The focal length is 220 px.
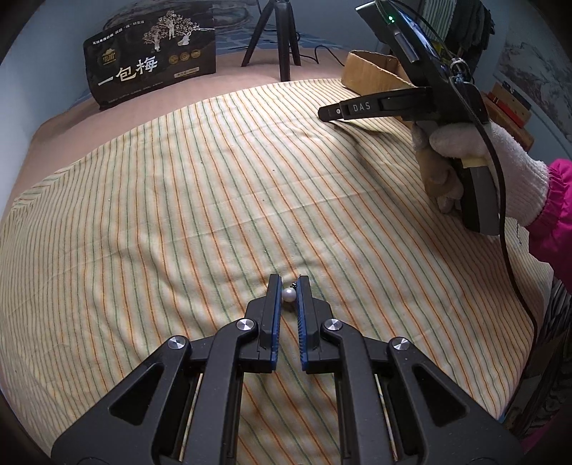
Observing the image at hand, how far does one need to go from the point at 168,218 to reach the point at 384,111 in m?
0.171

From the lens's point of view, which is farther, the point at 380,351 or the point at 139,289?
the point at 139,289

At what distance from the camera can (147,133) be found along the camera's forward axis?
197 millimetres

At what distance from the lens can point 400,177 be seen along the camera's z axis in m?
0.188

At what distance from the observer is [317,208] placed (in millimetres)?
158

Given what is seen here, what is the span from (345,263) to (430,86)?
136 mm

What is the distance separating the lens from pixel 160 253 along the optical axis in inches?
5.06

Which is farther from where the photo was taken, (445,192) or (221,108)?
(221,108)

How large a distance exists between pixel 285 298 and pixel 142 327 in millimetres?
90

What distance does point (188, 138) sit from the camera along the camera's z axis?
0.638 feet

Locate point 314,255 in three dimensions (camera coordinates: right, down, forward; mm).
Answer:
(18, 19, 139)

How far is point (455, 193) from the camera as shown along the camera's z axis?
149 millimetres

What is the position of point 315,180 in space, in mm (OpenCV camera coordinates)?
(24, -37, 172)

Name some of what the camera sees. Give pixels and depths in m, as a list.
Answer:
- striped cloth (179, 200): 0.152 m

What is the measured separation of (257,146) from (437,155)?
159mm

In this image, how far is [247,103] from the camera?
0.775 feet

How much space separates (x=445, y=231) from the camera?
16.0cm

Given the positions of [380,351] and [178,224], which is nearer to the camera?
[380,351]
